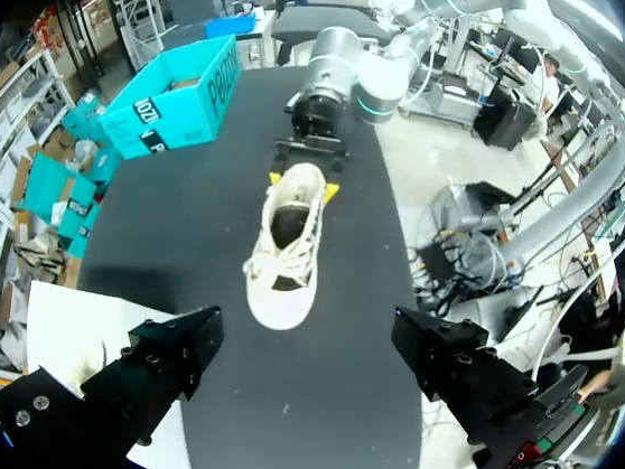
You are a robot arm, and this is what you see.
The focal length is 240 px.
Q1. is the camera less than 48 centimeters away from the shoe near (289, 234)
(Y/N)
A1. Y

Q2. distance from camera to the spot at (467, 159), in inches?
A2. 62.7 inches

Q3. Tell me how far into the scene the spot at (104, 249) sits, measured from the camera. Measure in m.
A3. 0.347 meters

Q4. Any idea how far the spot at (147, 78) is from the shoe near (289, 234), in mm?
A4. 725 millimeters

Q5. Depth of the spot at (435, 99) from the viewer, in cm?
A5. 156.0 centimeters

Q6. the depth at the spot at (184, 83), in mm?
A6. 611 millimeters

